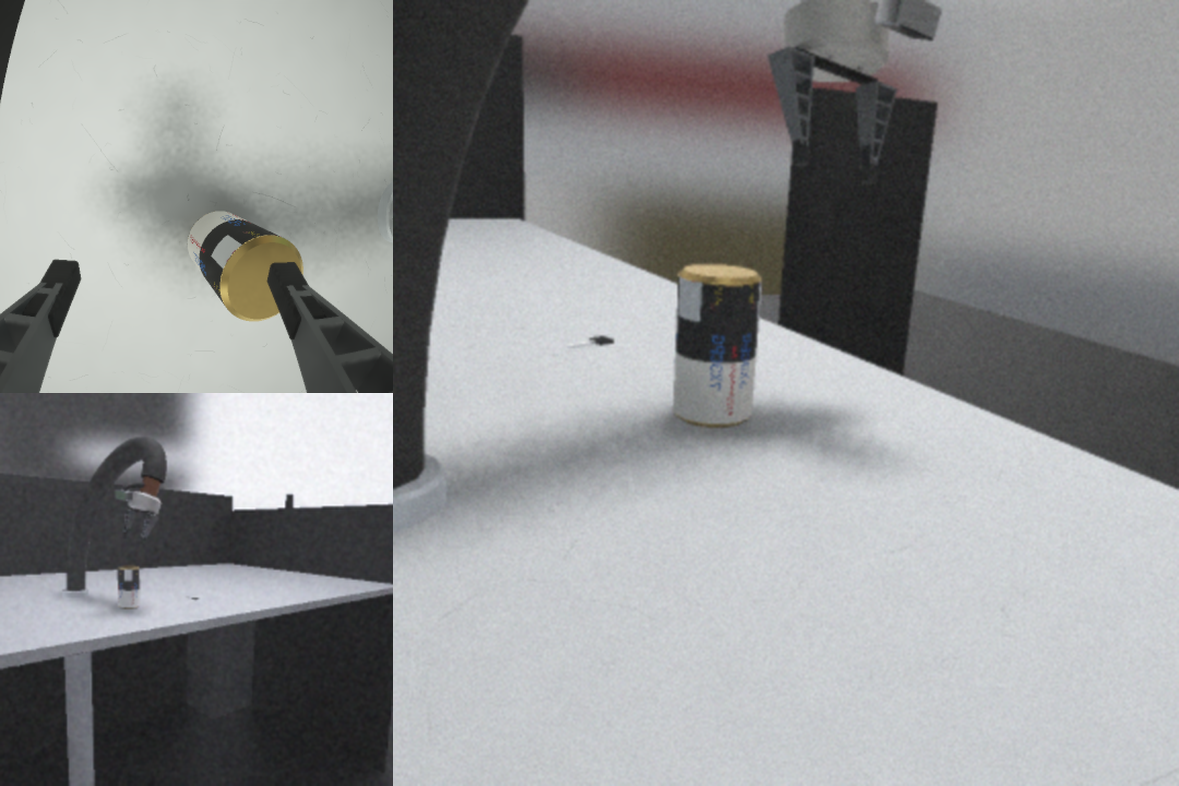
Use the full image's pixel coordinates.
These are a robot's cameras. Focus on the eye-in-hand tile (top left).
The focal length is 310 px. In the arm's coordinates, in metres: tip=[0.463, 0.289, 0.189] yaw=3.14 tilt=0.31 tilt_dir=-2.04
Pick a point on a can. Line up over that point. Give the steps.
Can: at (239, 262)
Going straight down, the gripper lands at: (142, 203)
Offset right in the picture ≈ 0.056 m
Offset up in the picture ≈ -0.024 m
Picture right, in the arm's axes = (cos(yaw), sin(yaw)) = (cos(3.14), sin(3.14)) = (-1.000, 0.002)
Picture up, in the arm's axes = (-sin(yaw), cos(yaw)) = (-0.002, -1.000)
Move = offset right × picture right + offset up × picture up = 0.056 × (-1.000, 0.002) + (-0.024) × (-0.002, -1.000) = (-0.056, 0.024) m
Target = tip + move = (0.463, 0.289) + (-0.056, 0.024) = (0.407, 0.313) m
Length of the move = √((-0.056)² + 0.024²) = 0.061 m
Lined up before the move (within 0.02 m)? 0.061 ≥ 0.02, so no
